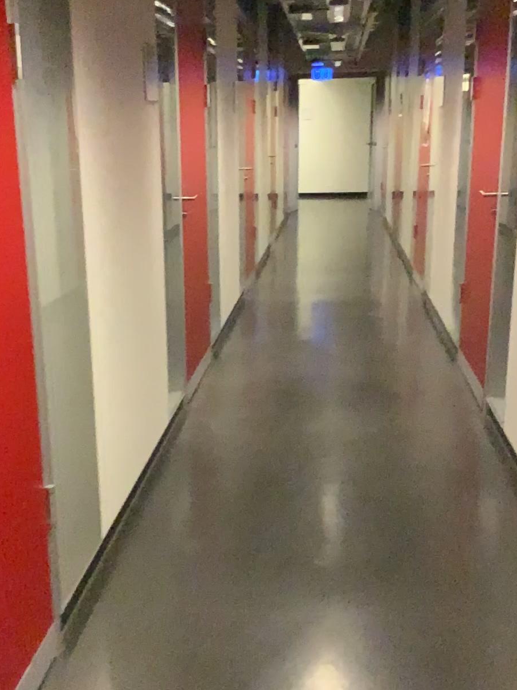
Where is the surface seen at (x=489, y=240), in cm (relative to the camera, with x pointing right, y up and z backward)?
(109, 49, -435)

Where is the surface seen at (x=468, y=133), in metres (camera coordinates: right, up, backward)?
(1.12, 1.13, -4.98)

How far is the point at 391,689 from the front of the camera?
7.58 feet

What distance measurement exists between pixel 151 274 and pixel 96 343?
1197 millimetres

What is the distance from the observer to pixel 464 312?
4.88m

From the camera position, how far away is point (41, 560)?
93.0 inches

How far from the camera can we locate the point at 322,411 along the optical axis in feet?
14.9

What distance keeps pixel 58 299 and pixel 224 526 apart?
121cm

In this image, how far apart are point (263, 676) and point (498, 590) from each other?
86cm

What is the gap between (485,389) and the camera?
14.8 feet

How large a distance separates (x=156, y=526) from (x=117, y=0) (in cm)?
184

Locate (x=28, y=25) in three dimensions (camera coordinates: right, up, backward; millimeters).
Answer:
(-561, 775, -2228)

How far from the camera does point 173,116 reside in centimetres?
442

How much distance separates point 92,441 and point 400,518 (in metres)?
1.19

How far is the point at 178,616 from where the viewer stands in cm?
267

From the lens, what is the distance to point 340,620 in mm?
2644

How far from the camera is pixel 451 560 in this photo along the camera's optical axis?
9.87 feet
